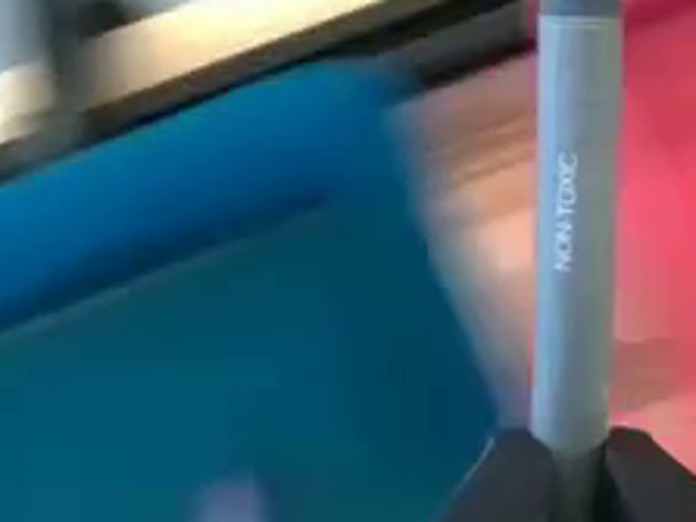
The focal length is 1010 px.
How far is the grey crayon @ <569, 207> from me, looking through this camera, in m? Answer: Around 0.090 metres.
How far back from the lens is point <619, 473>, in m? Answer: The camera is 0.089 metres from point <619, 473>.
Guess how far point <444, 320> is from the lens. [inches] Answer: I'd say 10.0 inches.
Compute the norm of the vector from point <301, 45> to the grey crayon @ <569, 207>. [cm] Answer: About 17.9 centimetres, straight-line.
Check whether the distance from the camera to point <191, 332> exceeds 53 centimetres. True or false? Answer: False
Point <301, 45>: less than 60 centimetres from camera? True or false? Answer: True
